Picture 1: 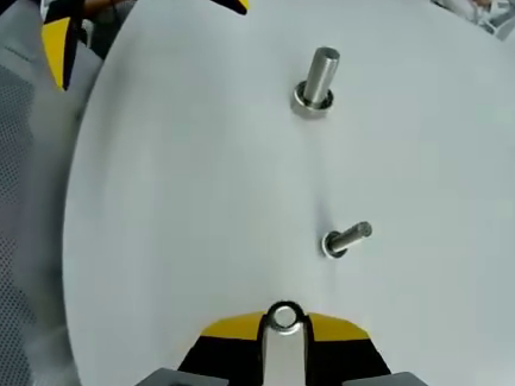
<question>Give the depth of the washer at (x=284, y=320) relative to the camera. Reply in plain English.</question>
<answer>Measured from the camera, the washer at (x=284, y=320) is 12.4 cm away.</answer>
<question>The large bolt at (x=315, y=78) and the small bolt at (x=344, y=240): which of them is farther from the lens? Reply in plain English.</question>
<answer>Of the large bolt at (x=315, y=78) and the small bolt at (x=344, y=240), the one farther from the camera is the large bolt.</answer>
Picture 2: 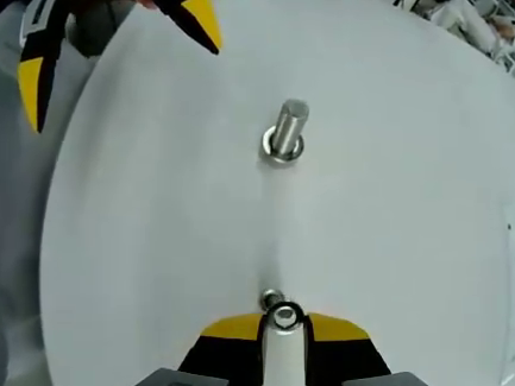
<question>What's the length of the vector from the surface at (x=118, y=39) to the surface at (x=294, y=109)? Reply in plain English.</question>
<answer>The distance separating the surface at (x=118, y=39) and the surface at (x=294, y=109) is roughly 28.3 cm.</answer>
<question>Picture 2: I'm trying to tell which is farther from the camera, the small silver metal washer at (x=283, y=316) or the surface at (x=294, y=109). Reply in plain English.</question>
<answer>Between the small silver metal washer at (x=283, y=316) and the surface at (x=294, y=109), the one lying at greater depth is the surface at (x=294, y=109).</answer>
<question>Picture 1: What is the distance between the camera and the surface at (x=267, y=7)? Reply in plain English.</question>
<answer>Seen from the camera, the surface at (x=267, y=7) lies at a depth of 28.6 cm.</answer>
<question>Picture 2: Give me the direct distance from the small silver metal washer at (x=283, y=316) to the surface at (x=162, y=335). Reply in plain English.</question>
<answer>In the real scene, the small silver metal washer at (x=283, y=316) and the surface at (x=162, y=335) are separated by 10.8 cm, point to point.</answer>
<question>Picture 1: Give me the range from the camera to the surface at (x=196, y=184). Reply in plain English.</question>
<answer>The range from the camera to the surface at (x=196, y=184) is 18.9 cm.</answer>
